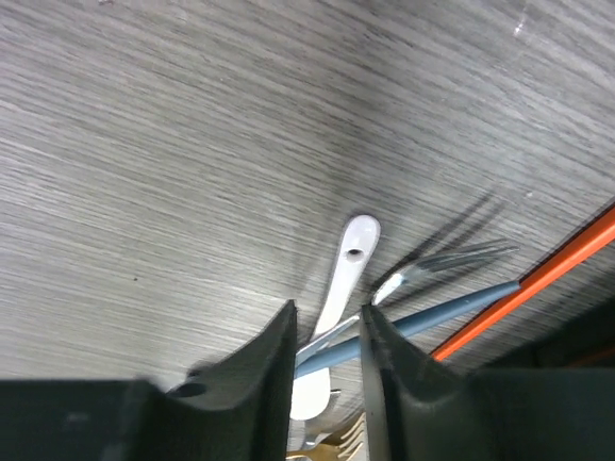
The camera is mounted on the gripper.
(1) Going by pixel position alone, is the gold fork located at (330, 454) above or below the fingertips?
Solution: Below.
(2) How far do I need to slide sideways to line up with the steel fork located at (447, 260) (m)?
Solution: right by 0.038
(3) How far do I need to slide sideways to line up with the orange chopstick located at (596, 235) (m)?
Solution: right by 0.077
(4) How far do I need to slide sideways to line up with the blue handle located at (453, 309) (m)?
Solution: right by 0.043
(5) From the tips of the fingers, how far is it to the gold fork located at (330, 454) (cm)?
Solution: 14.5
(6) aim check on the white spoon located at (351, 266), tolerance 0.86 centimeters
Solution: Nope.
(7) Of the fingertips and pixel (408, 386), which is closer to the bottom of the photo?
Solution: Pixel (408, 386).
